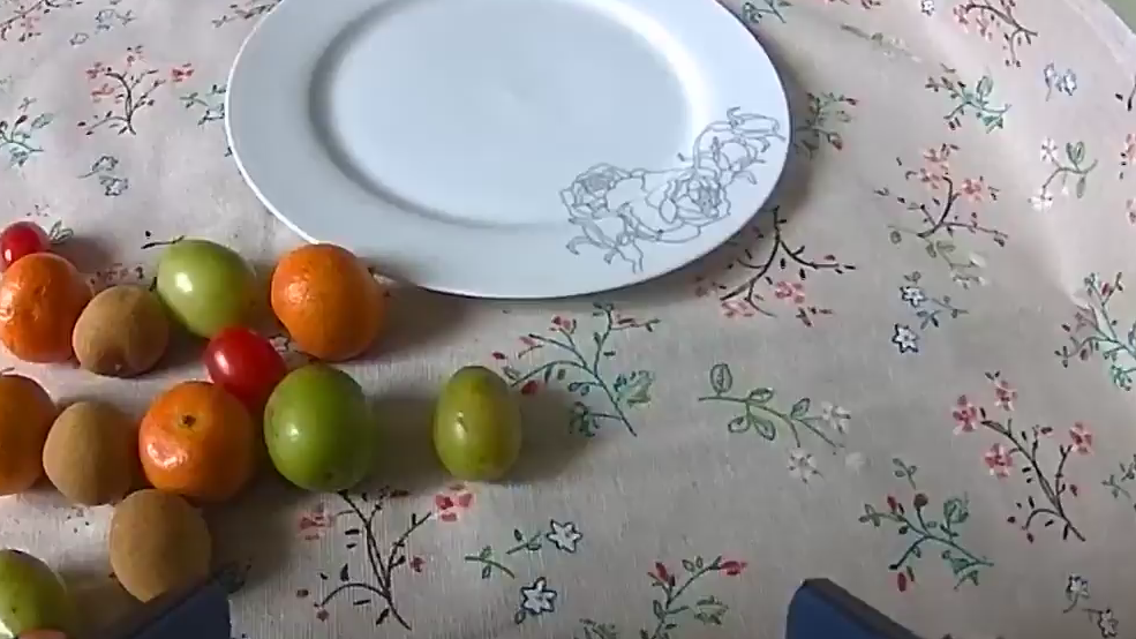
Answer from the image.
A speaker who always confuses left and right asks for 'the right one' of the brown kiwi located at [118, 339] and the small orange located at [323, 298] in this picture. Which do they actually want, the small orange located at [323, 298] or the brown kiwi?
the brown kiwi

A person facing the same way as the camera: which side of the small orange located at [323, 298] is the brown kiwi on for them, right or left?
left

